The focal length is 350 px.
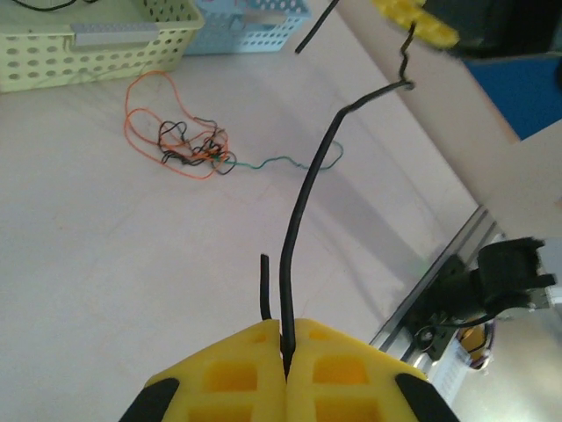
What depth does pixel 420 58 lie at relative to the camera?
70.9cm

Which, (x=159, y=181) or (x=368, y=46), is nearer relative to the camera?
(x=159, y=181)

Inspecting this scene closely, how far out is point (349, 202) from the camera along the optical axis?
0.501m

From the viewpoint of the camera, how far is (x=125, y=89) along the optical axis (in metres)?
0.385

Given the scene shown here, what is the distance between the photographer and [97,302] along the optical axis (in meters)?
0.281

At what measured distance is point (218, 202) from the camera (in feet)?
1.262

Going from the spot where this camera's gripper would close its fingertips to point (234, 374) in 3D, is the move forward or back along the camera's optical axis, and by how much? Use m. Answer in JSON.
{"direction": "back", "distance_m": 0.021}

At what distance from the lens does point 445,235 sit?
1.960 feet

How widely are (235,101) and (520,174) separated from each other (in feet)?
1.855

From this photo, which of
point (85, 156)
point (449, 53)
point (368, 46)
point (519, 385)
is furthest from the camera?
point (368, 46)

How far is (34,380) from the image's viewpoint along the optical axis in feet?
0.792

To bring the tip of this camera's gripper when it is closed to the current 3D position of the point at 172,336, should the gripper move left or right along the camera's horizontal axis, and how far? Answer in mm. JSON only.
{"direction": "left", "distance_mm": 97}

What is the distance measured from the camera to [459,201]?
676 millimetres

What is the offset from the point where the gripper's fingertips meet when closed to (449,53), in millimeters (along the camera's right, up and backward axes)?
(91, 122, -95)

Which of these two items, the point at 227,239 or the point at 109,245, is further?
the point at 227,239

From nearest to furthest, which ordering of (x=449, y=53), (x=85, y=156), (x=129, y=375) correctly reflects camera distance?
(x=449, y=53) → (x=129, y=375) → (x=85, y=156)

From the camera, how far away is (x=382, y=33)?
740 millimetres

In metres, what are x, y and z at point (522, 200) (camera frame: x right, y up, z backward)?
(0.476, 0.019, -0.677)

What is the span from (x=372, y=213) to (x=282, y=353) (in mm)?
466

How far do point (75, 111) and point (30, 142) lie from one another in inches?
2.18

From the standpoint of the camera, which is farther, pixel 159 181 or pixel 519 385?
pixel 519 385

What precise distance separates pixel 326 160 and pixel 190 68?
0.226 m

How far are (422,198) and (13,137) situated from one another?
1.898 ft

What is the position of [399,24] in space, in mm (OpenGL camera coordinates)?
(64, 102, -187)

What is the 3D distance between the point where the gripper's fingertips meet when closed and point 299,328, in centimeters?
1.1

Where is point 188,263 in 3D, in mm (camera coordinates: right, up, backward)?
(-91, -51, -337)

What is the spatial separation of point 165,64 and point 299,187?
22.2cm
